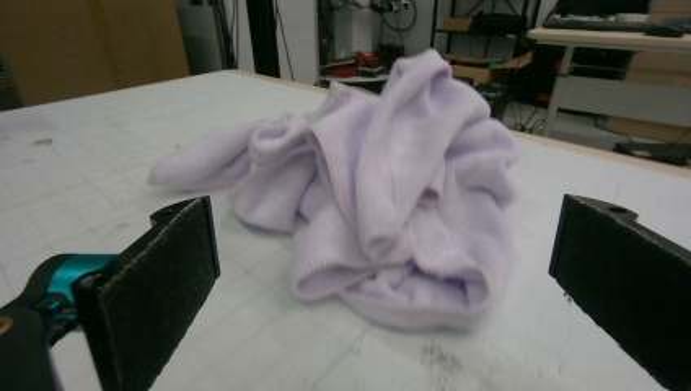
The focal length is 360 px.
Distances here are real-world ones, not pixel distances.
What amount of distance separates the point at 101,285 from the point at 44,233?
250 millimetres

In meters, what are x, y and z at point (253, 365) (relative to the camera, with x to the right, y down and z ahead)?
(-0.040, 0.075, 0.155)

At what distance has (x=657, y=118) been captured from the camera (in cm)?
142.3

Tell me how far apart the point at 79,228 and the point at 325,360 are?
203 millimetres

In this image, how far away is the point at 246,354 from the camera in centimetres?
15.9

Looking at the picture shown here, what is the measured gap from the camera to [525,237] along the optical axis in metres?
0.23

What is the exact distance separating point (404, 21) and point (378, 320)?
11.586 ft

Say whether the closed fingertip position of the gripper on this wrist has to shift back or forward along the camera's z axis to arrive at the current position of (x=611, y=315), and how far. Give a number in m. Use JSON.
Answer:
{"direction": "back", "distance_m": 0.045}

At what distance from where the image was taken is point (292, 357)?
158mm

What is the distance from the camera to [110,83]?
1642 millimetres

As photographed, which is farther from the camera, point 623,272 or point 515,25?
point 515,25

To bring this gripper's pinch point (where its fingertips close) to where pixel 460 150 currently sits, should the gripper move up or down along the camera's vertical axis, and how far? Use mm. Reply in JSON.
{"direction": "up", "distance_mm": 35}

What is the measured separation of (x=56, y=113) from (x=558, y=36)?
1438 millimetres

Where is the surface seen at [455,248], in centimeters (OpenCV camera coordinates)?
(6.5, 3.2, 20.9)

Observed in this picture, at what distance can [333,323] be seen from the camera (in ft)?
0.57

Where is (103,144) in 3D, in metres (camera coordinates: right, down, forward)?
(-0.264, -0.056, 0.384)

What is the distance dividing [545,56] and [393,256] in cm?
241.6

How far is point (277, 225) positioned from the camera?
0.24 m

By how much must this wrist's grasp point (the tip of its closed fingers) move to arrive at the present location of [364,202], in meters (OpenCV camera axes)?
(0.001, -0.003, 0.069)

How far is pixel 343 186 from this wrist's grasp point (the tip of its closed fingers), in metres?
0.08

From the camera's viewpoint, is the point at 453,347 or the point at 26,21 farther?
the point at 26,21

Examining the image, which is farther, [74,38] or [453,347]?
[74,38]

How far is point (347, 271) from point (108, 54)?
1.89 metres

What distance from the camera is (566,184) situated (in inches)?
11.45

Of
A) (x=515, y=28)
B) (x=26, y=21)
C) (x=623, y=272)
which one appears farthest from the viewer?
(x=515, y=28)

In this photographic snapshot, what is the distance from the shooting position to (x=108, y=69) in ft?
5.30

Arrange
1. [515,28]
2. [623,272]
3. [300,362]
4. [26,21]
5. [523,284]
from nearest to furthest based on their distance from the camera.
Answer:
[623,272], [300,362], [523,284], [26,21], [515,28]
